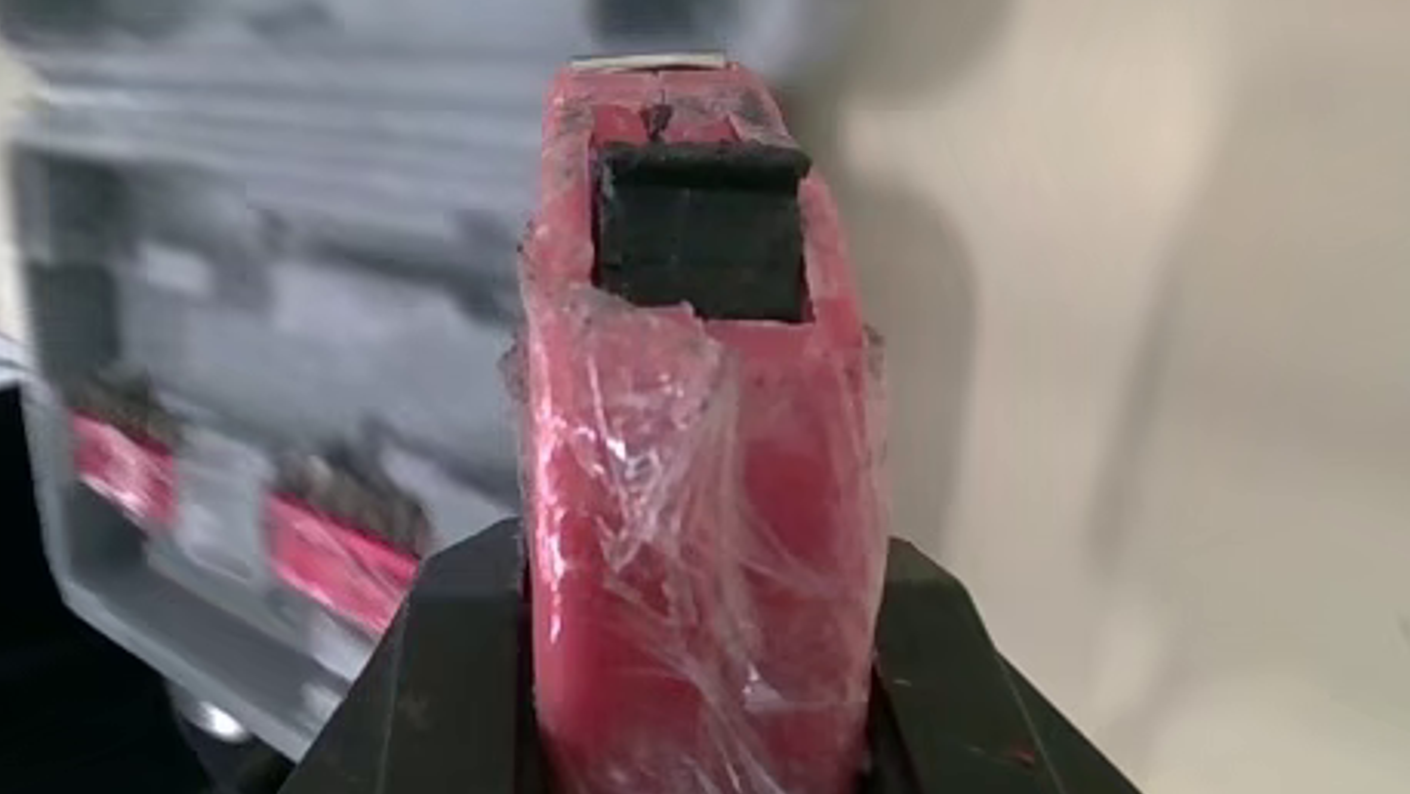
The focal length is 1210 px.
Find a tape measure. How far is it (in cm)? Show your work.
Pixel: (706, 487)
Opposite edges: (526, 540), (883, 520)
Size in the image = √((883 - 526)² + (540 - 520)²) = 358 px
True size ≈ 1.9 cm
Depth = focal length · true size / size in the image = 1210 · 1.9 / 358 = 6.4 cm
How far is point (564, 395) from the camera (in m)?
0.06
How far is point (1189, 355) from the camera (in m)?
0.13
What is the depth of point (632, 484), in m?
0.06
